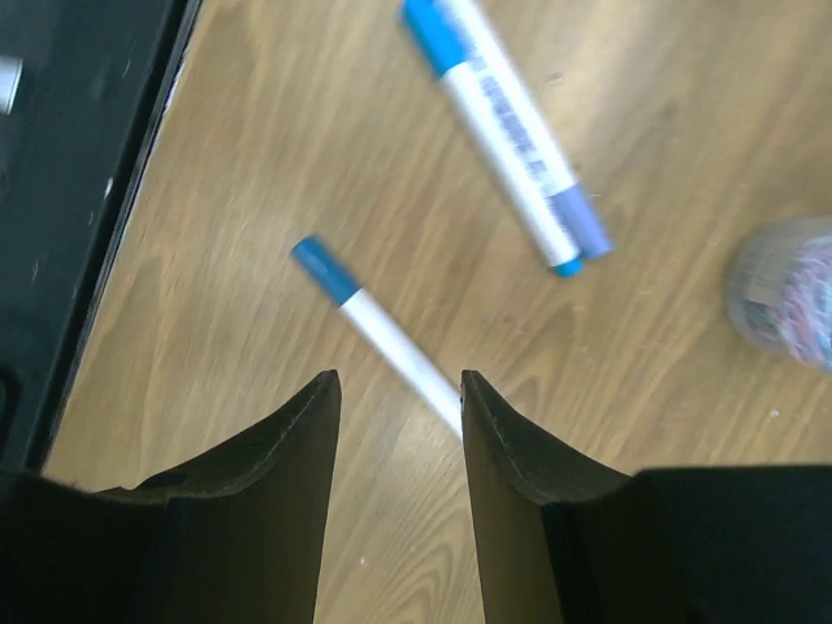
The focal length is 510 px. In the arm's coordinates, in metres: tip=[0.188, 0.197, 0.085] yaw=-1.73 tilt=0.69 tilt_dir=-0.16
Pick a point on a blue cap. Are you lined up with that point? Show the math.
Blue cap: at (440, 44)
Going straight down, the gripper lands at: (404, 332)
Offset right in the picture ≈ 0.015 m
Offset up in the picture ≈ 0.111 m
Picture right, in the arm's axes = (cos(yaw), sin(yaw)) = (cos(-1.73), sin(-1.73)) = (-0.159, -0.987)
Picture up, in the arm's axes = (-sin(yaw), cos(yaw)) = (0.987, -0.159)
Move = offset right × picture right + offset up × picture up = 0.015 × (-0.159, -0.987) + 0.111 × (0.987, -0.159) = (0.107, -0.032) m
New position = tip + move = (0.188, 0.197) + (0.107, -0.032) = (0.295, 0.165) m
Length of the move = √(0.107² + (-0.032)²) = 0.112 m
Lined up (within 0.02 m)? 0.112 ≥ 0.02, so no
